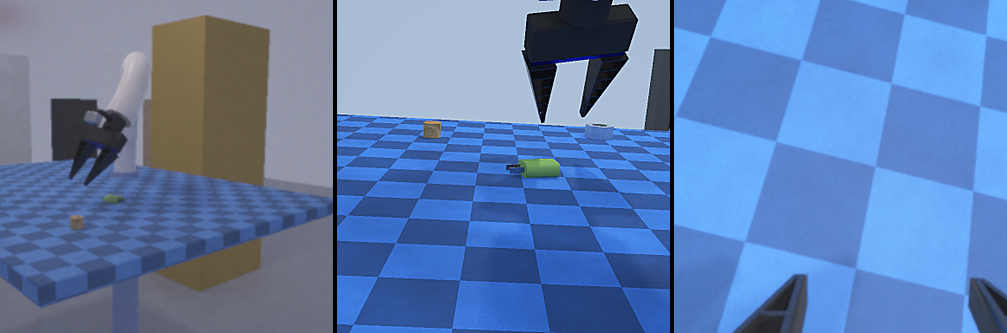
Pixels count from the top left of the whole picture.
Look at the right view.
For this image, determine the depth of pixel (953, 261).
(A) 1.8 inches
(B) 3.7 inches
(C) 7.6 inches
(C) 7.6 inches
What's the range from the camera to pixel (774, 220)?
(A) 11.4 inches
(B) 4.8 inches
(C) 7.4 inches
(C) 7.4 inches
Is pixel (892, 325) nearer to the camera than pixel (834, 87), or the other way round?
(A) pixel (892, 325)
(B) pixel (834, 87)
(A) pixel (892, 325)
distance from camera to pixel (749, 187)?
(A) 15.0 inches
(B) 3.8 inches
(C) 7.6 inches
(C) 7.6 inches
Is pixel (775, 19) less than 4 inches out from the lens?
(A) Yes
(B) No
(B) No
